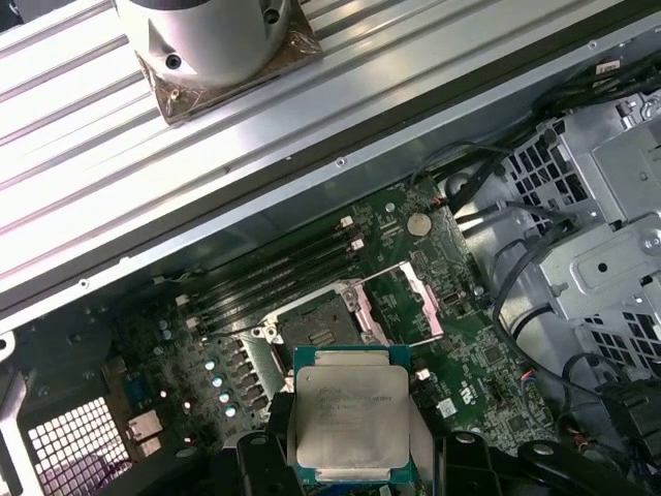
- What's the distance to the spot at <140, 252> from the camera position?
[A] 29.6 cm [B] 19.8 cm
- B
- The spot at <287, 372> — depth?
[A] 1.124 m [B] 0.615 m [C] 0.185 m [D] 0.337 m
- D
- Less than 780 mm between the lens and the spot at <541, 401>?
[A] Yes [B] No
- A
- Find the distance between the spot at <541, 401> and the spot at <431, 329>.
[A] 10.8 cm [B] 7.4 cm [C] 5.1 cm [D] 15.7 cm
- A
